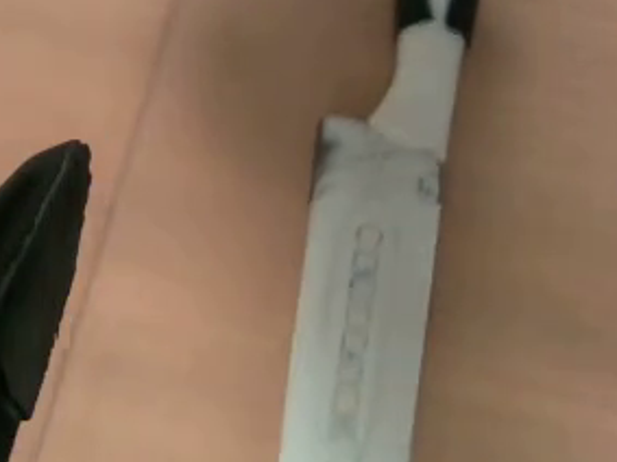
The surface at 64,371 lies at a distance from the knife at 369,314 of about 0.111 meters.
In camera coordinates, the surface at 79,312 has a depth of 0.267 meters.
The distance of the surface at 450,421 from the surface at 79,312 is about 0.140 meters.
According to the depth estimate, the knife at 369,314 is 0.253 meters from the camera.
